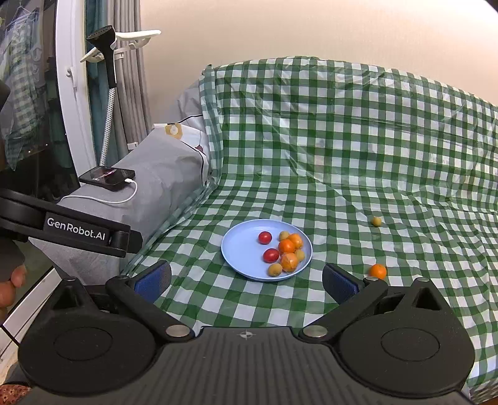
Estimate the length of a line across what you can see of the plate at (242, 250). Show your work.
Actual size ~ 19.7 cm
Edge pixels: (221, 250), (312, 250)
Apparent size = 312 - 221 = 91 px
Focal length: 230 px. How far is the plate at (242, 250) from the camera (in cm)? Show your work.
Depth = focal length * actual size / apparent size = 230 * 19.7 / 91 = 49.8 cm
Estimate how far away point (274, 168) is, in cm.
77.4
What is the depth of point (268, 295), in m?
0.407
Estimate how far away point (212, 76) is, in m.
0.736
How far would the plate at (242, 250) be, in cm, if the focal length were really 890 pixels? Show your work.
Depth = focal length * actual size / apparent size = 890 * 19.7 / 91 = 192.7 cm
